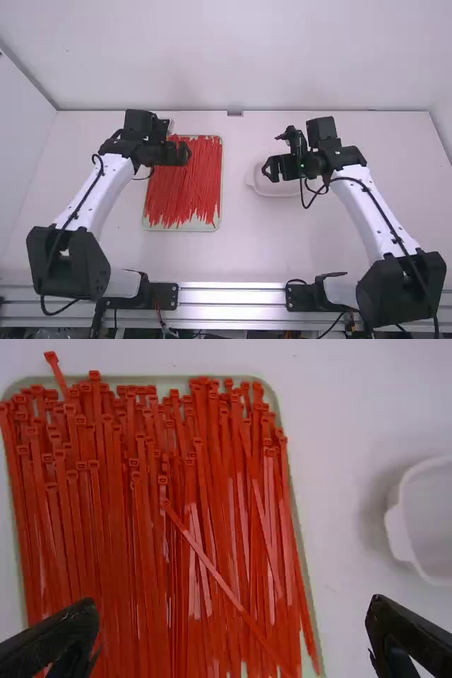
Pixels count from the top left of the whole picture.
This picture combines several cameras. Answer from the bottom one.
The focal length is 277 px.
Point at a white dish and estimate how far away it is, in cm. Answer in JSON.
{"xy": [424, 523], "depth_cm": 35.4}
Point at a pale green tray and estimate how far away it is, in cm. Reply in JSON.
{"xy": [266, 391], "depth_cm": 31.0}
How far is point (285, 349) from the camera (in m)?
0.331
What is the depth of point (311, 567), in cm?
30.8
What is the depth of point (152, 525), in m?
0.257
